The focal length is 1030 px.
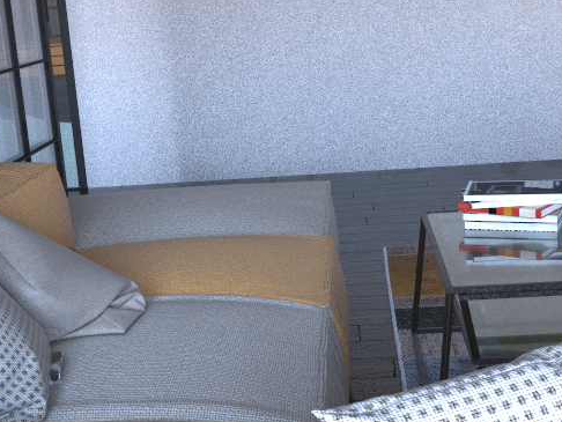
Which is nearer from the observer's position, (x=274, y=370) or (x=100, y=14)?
(x=274, y=370)

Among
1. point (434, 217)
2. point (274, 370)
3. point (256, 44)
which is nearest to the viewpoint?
point (274, 370)

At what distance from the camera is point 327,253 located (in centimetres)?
281

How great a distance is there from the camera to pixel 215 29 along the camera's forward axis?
5.75m

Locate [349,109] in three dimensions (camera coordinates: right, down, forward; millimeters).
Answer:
(389, -575, 5803)

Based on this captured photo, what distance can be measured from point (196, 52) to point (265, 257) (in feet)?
10.9

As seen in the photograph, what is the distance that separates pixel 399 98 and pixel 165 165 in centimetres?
139

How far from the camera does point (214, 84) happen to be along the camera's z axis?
582 centimetres

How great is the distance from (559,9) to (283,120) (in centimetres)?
163

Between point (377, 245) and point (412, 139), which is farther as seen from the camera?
point (412, 139)

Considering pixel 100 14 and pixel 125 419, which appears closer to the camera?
pixel 125 419

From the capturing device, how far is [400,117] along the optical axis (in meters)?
5.80

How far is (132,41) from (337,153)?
132cm

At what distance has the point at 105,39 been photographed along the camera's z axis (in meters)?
5.80

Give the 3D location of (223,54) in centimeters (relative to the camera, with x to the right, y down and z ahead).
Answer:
(-32, -88, 578)

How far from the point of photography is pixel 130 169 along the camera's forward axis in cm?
595

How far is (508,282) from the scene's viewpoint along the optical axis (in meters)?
2.27

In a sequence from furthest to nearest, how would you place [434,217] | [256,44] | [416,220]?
[256,44] → [416,220] → [434,217]

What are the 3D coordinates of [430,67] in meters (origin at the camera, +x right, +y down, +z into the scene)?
(0.83, -0.80, 5.72)

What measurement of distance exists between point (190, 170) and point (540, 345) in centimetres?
370

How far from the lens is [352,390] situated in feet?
9.12

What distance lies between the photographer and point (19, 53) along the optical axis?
4429 mm

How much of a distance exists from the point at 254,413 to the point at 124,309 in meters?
0.52
